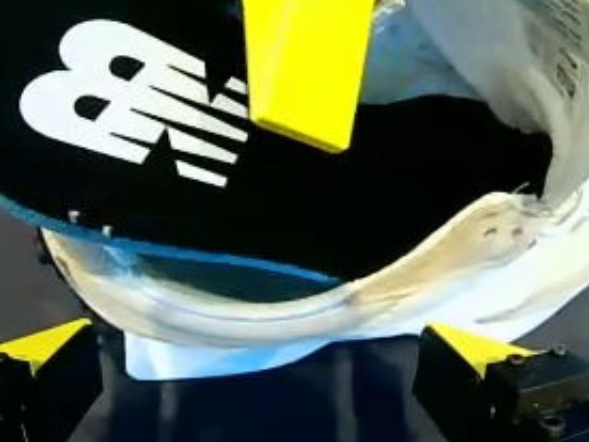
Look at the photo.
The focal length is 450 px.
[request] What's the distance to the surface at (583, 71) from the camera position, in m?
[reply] Somewhere near 0.079 meters.
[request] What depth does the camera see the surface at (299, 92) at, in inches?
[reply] 3.2 inches, roughly.
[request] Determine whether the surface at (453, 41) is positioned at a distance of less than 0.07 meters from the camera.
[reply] Nope.
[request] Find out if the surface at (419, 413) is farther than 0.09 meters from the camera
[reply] Yep.
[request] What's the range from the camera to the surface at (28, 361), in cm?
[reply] It's roughly 7.9 centimeters from the lens.
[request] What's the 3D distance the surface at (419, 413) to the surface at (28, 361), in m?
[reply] Straight line: 0.165 meters.
